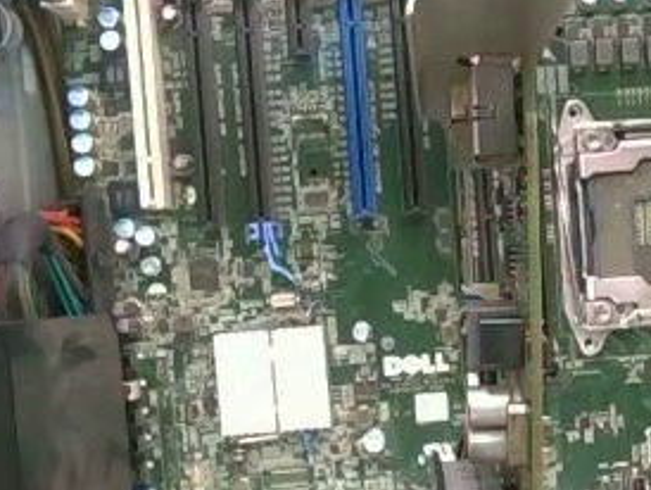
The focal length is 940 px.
Q1. depth from camera for point [46, 243]
A1. 34.6 cm

Q2. I'm checking: point [255, 424] further than 48 cm from the camera?
A2. no

Q3. Report the depth value at point [174, 426].
A3. 38.9 cm

Q4. Checking: how far is point [150, 222] from my camera right now?
A4. 39.1 cm

Q5. Depth estimate for point [628, 334], please.
A5. 37.3 cm

